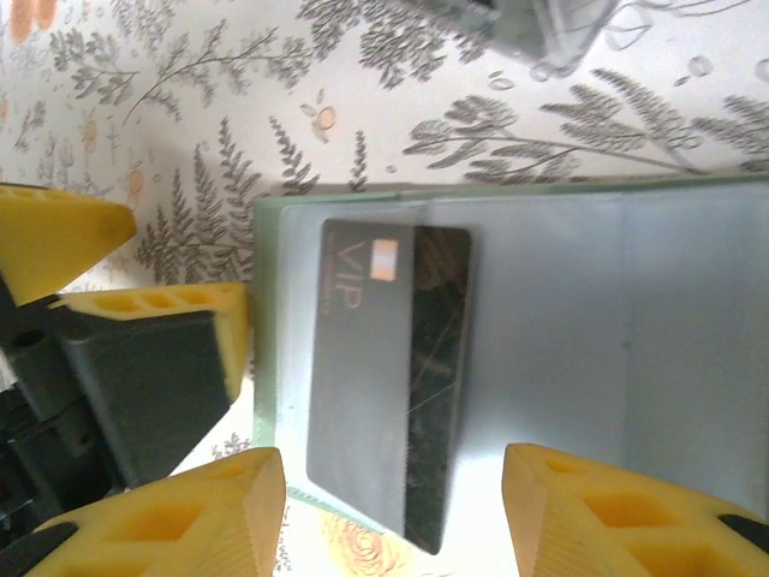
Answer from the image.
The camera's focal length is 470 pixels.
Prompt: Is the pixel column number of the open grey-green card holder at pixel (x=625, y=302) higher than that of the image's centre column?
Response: Yes

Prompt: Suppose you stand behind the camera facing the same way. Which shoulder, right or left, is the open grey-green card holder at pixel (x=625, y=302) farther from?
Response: Left

